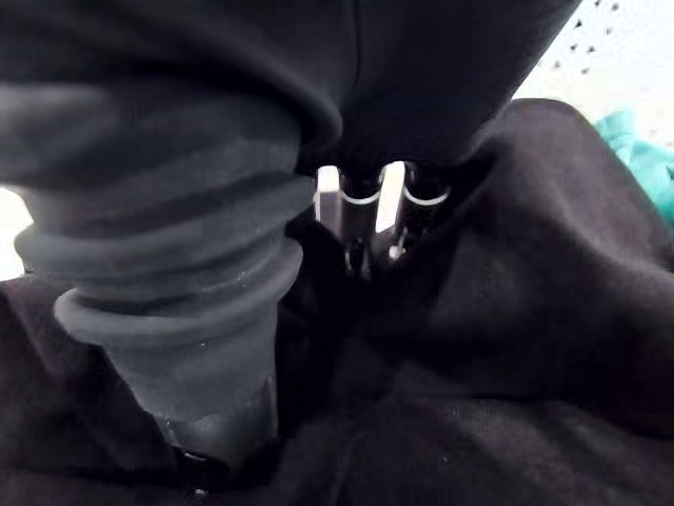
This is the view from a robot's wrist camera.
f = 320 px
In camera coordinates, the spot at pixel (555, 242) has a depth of 0.081 m.
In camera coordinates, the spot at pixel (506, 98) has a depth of 0.059 m.
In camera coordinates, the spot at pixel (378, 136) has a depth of 0.063 m.
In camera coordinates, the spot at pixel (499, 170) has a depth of 0.086 m.
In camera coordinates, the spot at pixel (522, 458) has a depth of 0.076 m.
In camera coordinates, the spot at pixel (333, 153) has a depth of 0.067 m.
